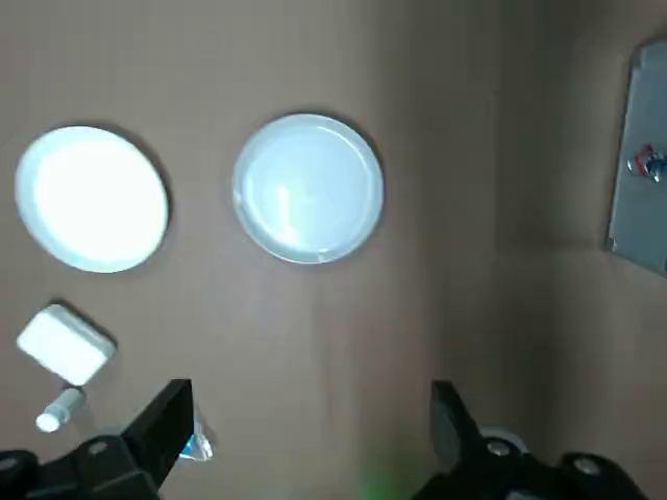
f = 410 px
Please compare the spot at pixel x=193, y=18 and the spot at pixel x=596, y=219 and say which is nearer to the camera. The spot at pixel x=193, y=18, I think.
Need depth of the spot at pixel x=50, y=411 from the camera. Close to 0.564 m.
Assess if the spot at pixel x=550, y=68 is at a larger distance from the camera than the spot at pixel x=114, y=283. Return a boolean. False
